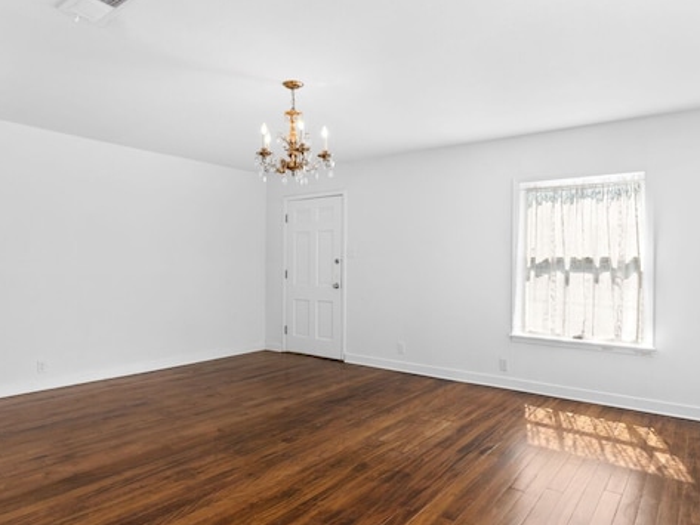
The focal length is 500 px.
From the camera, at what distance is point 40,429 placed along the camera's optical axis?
3690 millimetres

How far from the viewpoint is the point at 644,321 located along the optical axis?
15.2 feet

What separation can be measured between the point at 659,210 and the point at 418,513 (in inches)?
138

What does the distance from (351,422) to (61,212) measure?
364 centimetres

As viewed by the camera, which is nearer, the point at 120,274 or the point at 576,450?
the point at 576,450

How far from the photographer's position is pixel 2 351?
4.51m

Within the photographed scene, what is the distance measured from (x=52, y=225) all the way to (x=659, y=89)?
5.51 metres

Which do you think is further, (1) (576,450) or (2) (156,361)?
(2) (156,361)

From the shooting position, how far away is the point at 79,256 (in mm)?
5130

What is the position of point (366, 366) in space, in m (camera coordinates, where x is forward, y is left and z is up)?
(6.29, -0.19, -1.30)

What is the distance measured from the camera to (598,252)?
4.88 m

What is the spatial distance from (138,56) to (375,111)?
1998 millimetres

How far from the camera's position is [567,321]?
5044 millimetres

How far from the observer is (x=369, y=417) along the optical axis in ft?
13.7

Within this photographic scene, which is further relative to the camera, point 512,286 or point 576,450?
point 512,286

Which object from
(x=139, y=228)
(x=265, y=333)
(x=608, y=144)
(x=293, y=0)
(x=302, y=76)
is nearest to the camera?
(x=293, y=0)

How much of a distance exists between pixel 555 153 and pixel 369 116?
194cm

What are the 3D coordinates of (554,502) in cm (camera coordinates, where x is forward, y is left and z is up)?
(280, -110, -130)

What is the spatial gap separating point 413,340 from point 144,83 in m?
3.95

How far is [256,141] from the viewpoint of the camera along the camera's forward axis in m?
5.29

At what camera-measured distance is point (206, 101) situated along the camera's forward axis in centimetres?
397

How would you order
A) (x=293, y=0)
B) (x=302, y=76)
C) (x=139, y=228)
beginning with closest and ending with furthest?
(x=293, y=0)
(x=302, y=76)
(x=139, y=228)

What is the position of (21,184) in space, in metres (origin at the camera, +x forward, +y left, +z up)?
(4.67, 3.23, 0.77)
